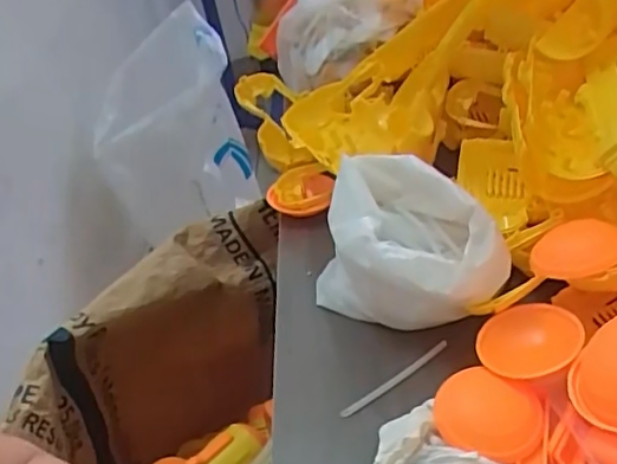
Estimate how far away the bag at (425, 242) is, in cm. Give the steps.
Endpoints: (317, 277), (510, 276)
Actual size ≈ 12.0 cm
Size in the image = √((510 − 317)² + (277 − 276)²) = 193 px
Focal length ≈ 680 px
Depth = focal length × actual size ÷ size in the image = 680 × 12.0 ÷ 193 = 42.3 cm
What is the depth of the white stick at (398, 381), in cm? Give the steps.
Endpoints: (342, 417), (447, 343)
Actual size ≈ 7.2 cm
Size in the image = √((447 − 342)² + (417 − 343)²) = 128 px
Depth = focal length × actual size ÷ size in the image = 680 × 7.2 ÷ 128 = 38.2 cm
